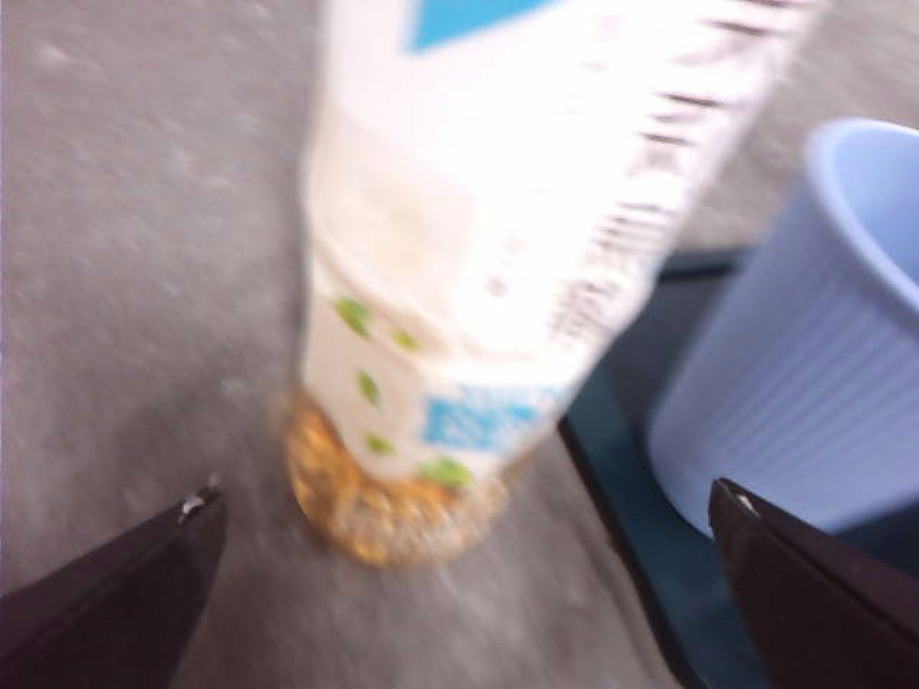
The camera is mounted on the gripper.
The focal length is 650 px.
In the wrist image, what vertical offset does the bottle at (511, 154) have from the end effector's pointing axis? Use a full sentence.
To bring the jaws onto the bottle at (511, 154) vertically in the wrist view, the gripper should travel 2.6 in up.
